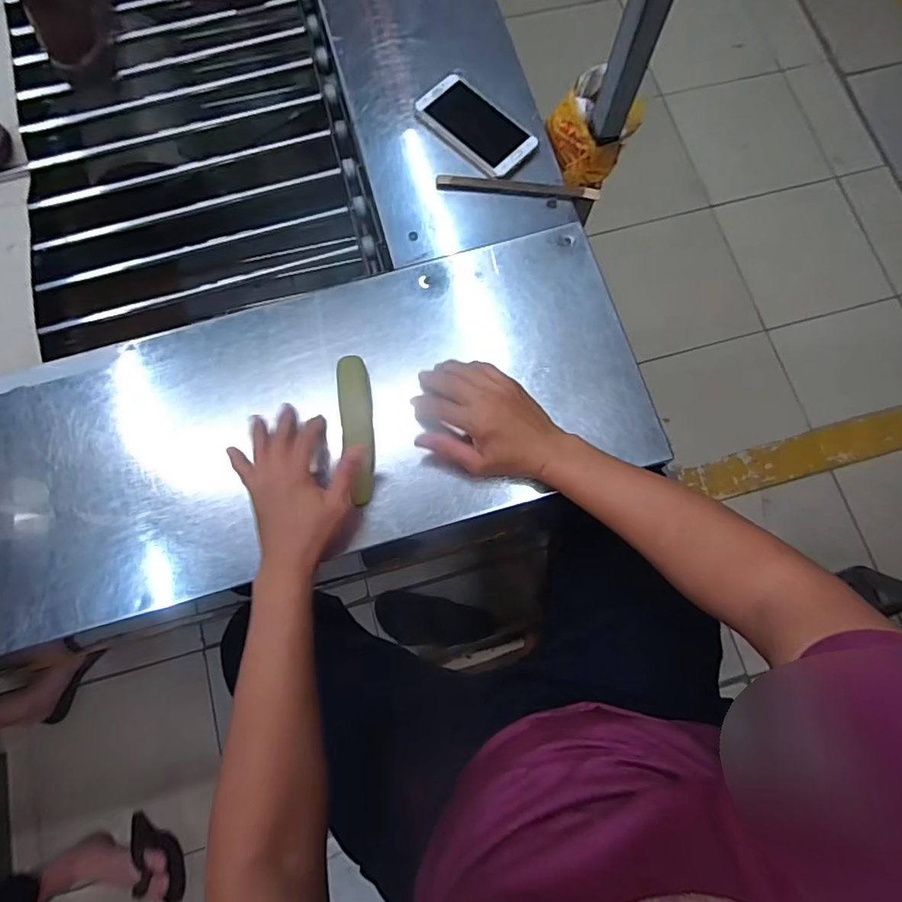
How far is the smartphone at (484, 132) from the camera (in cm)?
65.2
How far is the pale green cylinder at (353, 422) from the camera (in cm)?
56.2
